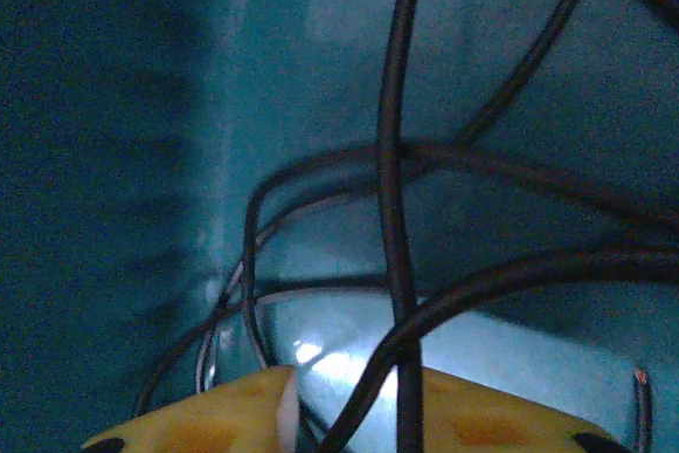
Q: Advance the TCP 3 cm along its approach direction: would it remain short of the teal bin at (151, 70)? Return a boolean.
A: true
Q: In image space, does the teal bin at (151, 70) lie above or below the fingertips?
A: above
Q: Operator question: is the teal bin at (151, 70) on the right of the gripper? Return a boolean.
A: false
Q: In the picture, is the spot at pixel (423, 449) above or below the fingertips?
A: below
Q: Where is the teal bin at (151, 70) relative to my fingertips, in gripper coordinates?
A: left 4.5 cm, up 5.7 cm, forward 4.0 cm
